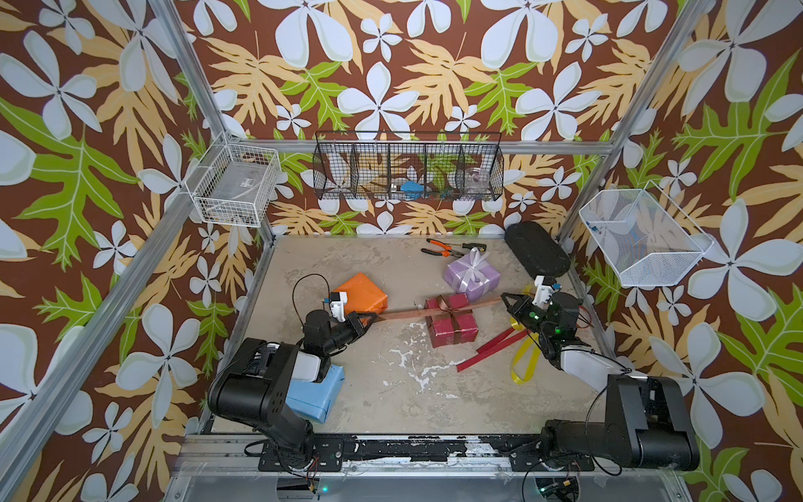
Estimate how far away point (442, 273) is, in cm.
111.3
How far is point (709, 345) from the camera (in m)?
0.658
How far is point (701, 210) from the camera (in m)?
0.678
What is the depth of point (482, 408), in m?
0.832
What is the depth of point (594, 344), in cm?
95.2
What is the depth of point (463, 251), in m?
1.180
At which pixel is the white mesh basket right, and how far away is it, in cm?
(649, 242), 82.6 cm
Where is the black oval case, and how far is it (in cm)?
(545, 258), 108.9 cm
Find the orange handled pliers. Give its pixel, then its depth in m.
(448, 252), 1.161 m
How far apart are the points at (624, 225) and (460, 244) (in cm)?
51.7
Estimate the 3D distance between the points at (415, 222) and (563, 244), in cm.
62.3
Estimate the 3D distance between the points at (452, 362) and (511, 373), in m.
0.169
